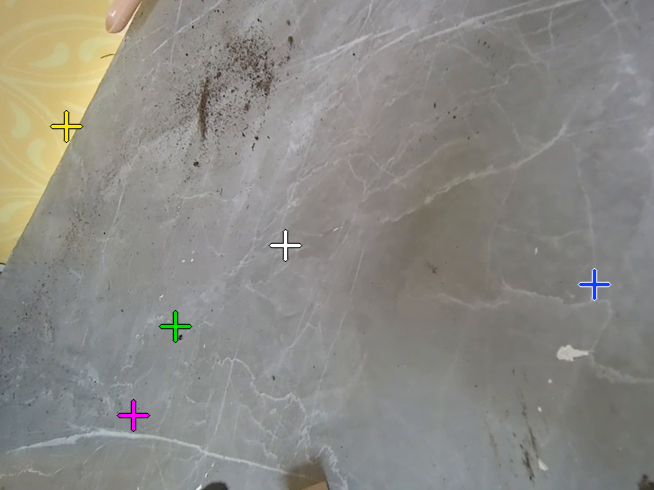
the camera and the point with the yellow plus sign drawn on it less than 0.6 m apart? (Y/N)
Y.
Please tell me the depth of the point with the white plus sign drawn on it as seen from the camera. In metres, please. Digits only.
0.235
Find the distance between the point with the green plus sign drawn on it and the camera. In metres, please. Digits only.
0.292
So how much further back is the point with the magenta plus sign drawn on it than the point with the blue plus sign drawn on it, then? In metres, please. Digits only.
0.179
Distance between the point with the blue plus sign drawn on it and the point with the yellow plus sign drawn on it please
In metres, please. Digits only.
0.509
